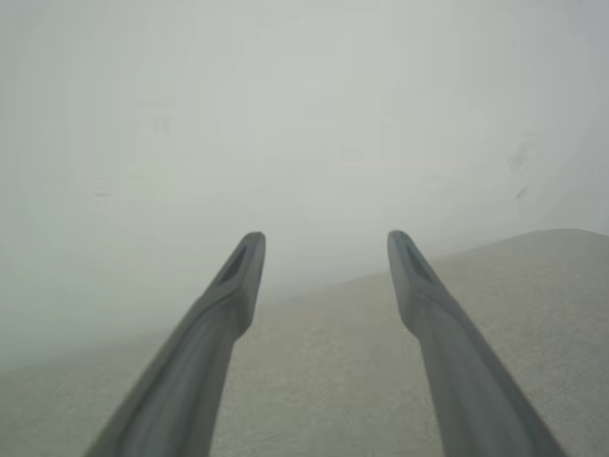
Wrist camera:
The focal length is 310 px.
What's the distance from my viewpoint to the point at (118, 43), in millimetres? 433
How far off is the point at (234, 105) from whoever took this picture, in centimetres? 49.0
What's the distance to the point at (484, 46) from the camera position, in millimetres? 567
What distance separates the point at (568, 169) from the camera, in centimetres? 72.3
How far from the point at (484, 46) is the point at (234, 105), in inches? 19.9
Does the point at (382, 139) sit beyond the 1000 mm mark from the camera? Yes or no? No.
